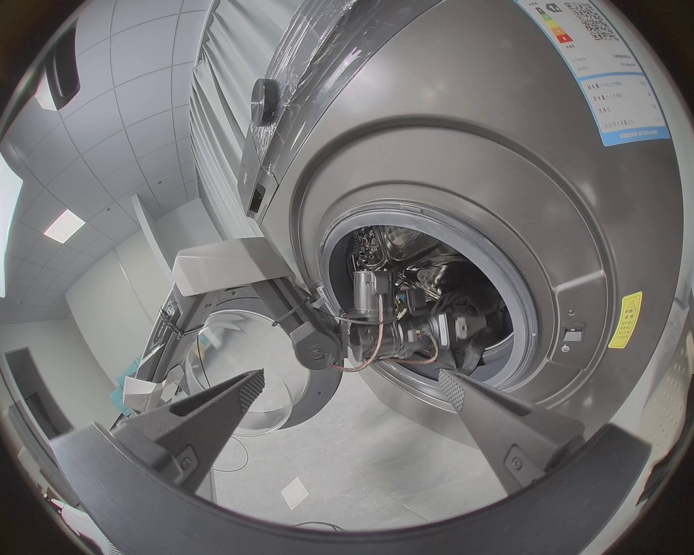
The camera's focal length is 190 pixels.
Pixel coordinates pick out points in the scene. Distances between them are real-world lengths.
The distance from the point at (341, 203) to the point at (246, 293) is 10 inches.
Of the two, the point at (246, 293) and the point at (419, 198), the one nearest the camera is the point at (419, 198).
When the point at (454, 232) and the point at (266, 421) are compared by distance to the camera, the closer is the point at (454, 232).
From the look of it, the point at (457, 242) is 5 inches from the camera.
When the point at (234, 198) and the point at (341, 203) are compared by distance to the camera, the closer is the point at (341, 203).
The distance separating the point at (266, 421) and the point at (234, 198) is roughly 63 inches.
Measured in 3D, the distance from the point at (419, 198) to the point at (457, 242) is 2 inches.
